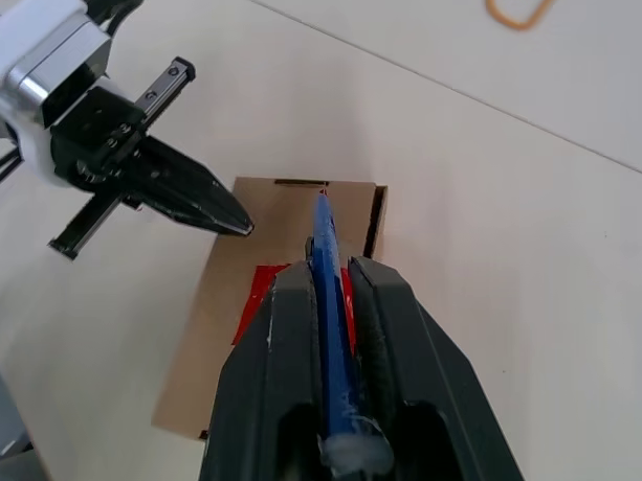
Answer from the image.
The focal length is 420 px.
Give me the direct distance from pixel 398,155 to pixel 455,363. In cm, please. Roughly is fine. 27 centimeters
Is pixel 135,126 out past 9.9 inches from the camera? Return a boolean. false
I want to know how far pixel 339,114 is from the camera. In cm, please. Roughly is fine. 35 centimeters
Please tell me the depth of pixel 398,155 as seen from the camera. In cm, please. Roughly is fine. 32 centimeters
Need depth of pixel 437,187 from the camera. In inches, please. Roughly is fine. 12 inches
